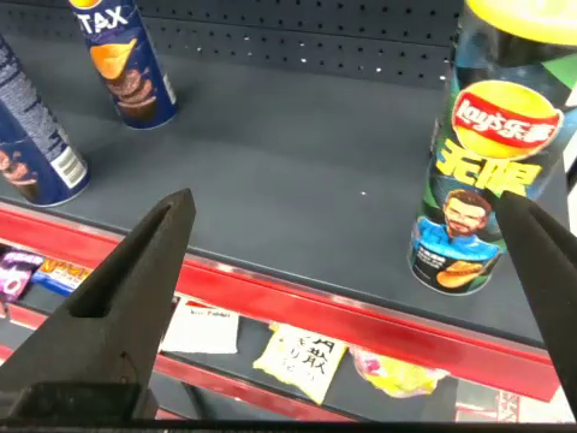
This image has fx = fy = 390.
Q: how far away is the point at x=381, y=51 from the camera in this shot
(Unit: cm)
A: approx. 46.7 centimetres
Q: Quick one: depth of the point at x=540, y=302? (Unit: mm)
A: approx. 97 millimetres
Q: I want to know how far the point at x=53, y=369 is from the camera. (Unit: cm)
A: approx. 7.1 centimetres
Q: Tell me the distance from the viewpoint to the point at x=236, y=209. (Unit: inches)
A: approx. 14.8 inches
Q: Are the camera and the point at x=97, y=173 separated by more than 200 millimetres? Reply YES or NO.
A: YES
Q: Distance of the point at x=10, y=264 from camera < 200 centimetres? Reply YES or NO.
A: YES
